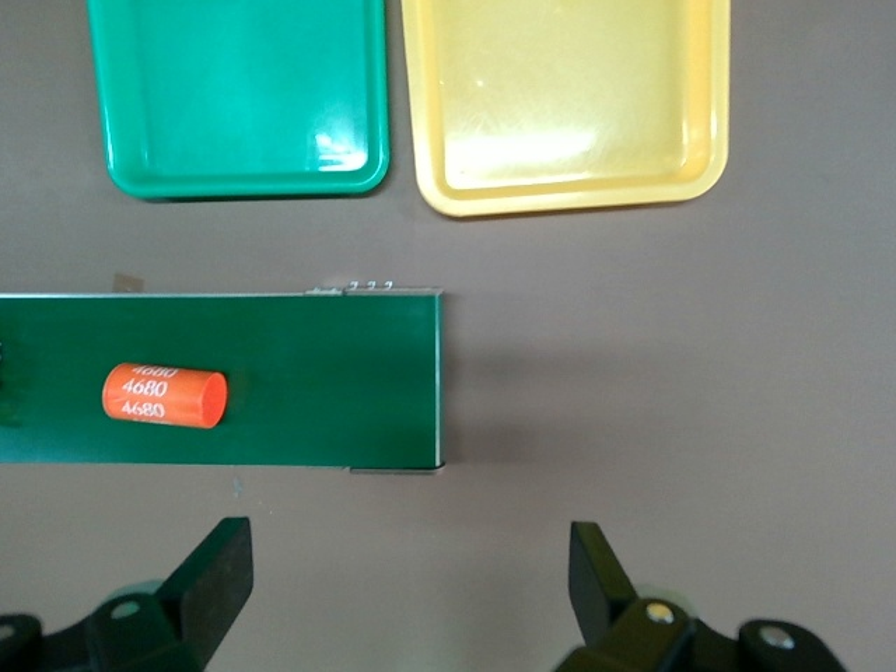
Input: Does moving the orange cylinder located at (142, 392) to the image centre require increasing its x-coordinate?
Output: yes
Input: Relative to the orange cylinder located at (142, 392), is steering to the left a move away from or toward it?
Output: toward
